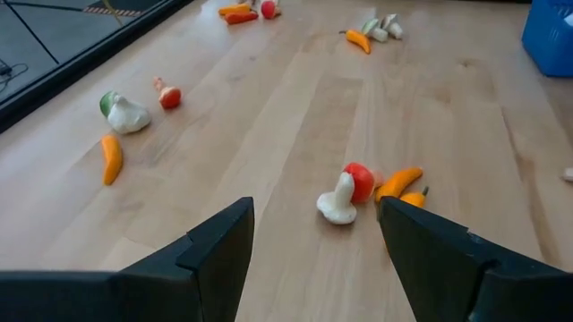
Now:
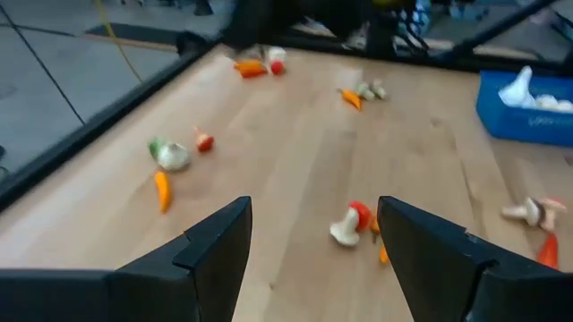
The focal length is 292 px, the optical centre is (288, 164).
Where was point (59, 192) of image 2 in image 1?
out of view
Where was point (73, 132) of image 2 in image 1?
[17, 92]
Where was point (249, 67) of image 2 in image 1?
[235, 11]
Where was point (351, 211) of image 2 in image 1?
[345, 178]
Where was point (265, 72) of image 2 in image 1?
[255, 17]
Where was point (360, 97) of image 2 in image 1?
[368, 37]
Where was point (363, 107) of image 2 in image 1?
[373, 50]
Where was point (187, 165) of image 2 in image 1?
[146, 126]
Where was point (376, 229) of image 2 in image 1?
[381, 200]
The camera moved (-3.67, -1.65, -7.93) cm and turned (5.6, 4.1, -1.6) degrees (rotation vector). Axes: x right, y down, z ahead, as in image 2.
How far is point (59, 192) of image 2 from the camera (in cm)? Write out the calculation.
In image 1: out of view, so can't triangulate
Depth ≈ 33.0 cm
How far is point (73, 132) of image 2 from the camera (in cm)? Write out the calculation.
In image 1: (17, 92)
Lens distortion: small
Without the rotation = (17, 92) rotated by (-5.6, -4.1, 1.6) degrees = (-16, 109)
Disparity in x = -16 - 73 = -89 px
Pixels from centre = -16 - 288 = -304 px
Depth = (focal length * move right - pixels from centre * move ahead) / disparity = (292 * (-3.67) - (-304) * (-7.93)) / (-89) = (-1071.64 - 2410.72) / (-89) = -3482.36 / (-89) = 39.1 cm
